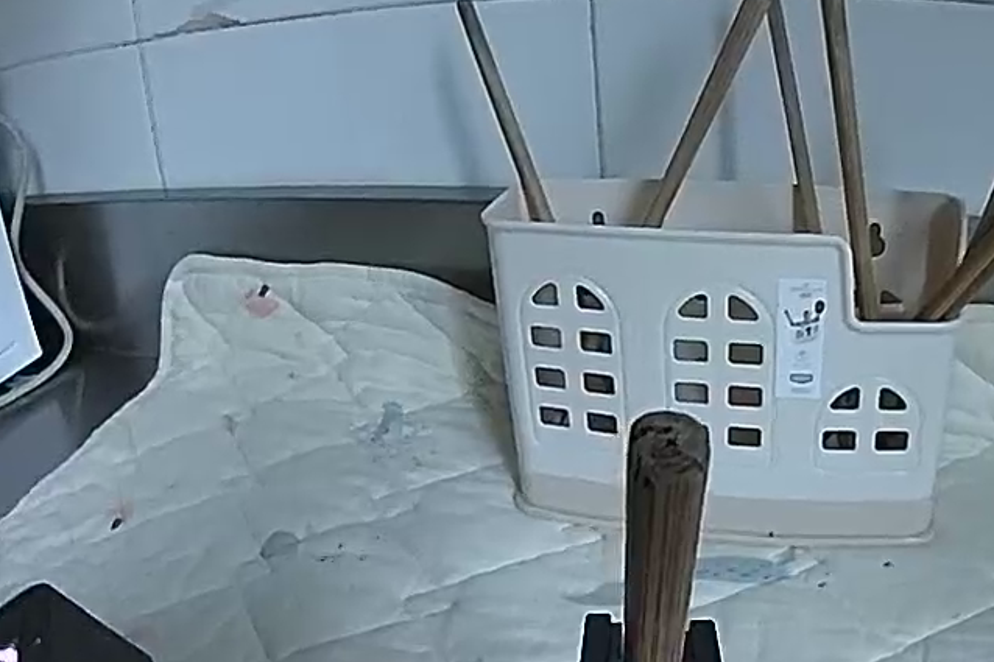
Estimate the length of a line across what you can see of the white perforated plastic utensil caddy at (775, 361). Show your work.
Actual size ≈ 18.6 cm
Endpoints: (503, 352), (950, 367)
Size in the image = √((950 - 503)² + (367 - 352)²) = 447 px
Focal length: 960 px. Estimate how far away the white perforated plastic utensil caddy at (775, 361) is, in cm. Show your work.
Depth = focal length · actual size / size in the image = 960 · 18.6 / 447 = 39.9 cm
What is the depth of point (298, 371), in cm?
56.4
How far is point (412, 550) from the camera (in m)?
0.422
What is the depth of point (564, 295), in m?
0.384
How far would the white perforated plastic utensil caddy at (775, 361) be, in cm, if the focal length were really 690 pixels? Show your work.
Depth = focal length · actual size / size in the image = 690 · 18.6 / 447 = 28.7 cm
